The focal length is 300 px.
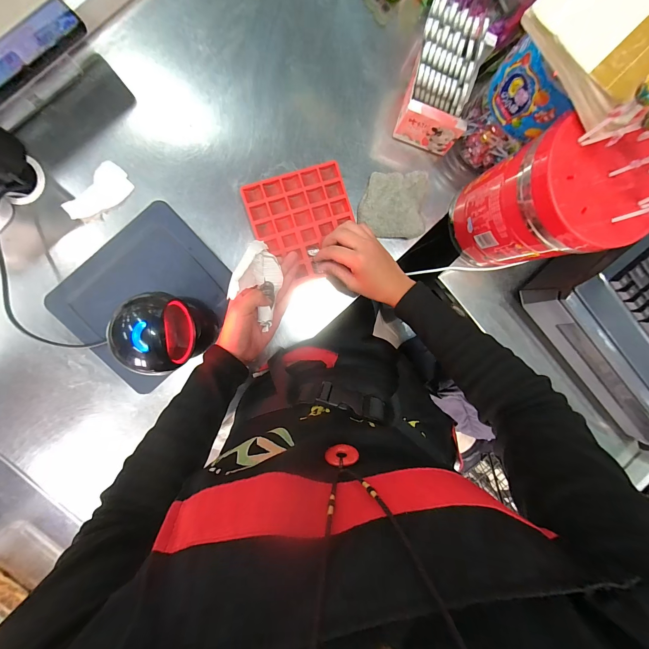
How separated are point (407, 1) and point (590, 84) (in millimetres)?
374

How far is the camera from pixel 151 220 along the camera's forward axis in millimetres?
442

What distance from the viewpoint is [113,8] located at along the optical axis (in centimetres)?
40.7

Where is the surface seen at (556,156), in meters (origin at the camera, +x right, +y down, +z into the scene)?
(0.232, -0.168, 0.298)

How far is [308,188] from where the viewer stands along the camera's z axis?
438 millimetres

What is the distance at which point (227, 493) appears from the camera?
0.19 m

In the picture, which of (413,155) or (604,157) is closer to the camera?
(604,157)

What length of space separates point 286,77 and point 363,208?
0.729 ft

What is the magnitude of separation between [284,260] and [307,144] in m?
0.20

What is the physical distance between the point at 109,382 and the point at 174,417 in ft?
0.60

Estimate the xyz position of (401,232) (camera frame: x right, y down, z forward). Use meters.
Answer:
(0.120, -0.144, 0.468)

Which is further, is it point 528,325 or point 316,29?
point 528,325

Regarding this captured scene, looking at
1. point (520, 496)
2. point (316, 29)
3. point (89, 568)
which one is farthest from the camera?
point (316, 29)

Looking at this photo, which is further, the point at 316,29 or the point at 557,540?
the point at 316,29

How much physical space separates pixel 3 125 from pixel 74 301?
243mm

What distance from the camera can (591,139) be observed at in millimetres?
297

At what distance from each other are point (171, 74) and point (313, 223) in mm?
298

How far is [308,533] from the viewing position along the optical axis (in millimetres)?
172

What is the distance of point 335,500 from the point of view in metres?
0.20

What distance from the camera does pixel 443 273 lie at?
1.646 feet

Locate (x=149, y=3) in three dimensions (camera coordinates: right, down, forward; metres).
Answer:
(-0.244, -0.449, 0.417)

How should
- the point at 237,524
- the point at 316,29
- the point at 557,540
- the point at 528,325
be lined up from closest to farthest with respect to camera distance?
the point at 237,524
the point at 557,540
the point at 316,29
the point at 528,325

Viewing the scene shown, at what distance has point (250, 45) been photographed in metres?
0.43
